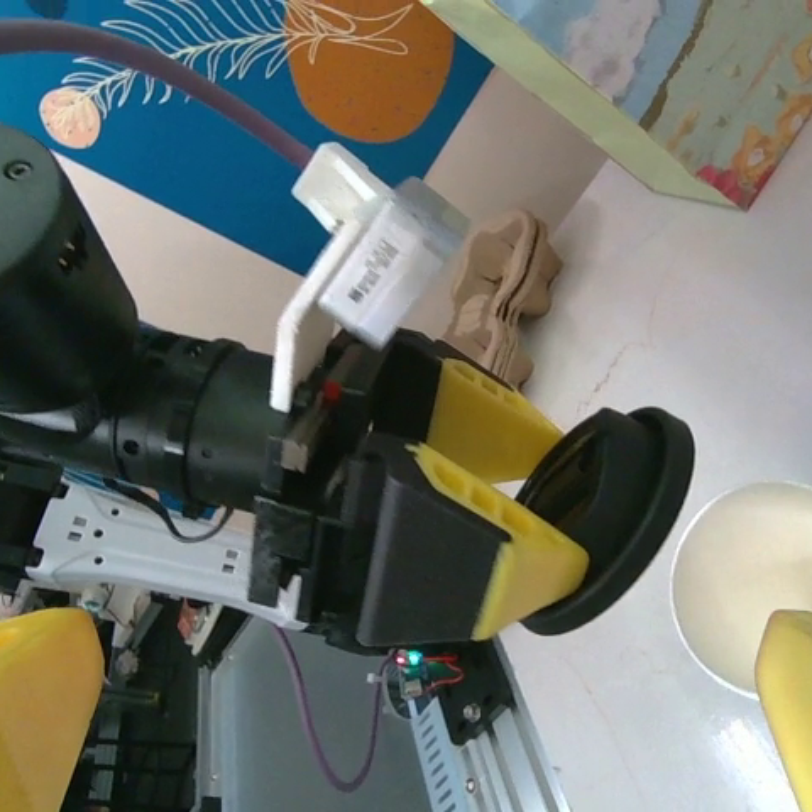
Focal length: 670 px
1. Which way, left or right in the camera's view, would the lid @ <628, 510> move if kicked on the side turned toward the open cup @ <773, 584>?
left
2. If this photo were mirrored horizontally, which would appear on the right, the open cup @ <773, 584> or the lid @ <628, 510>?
the lid
